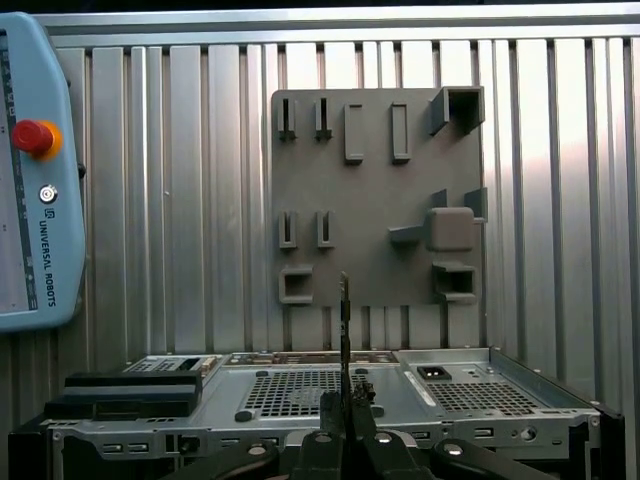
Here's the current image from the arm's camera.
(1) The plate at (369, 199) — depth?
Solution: 39.3 cm
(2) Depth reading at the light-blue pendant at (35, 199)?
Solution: 35.8 cm
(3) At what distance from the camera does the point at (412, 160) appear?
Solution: 39.3 cm
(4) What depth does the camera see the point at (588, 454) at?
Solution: 23.4 cm
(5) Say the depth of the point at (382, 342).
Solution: 39.6 cm
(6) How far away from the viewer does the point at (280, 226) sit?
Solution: 37.5 cm
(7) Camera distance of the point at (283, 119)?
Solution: 37.3 cm
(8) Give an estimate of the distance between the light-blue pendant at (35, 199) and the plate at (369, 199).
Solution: 31.1 cm
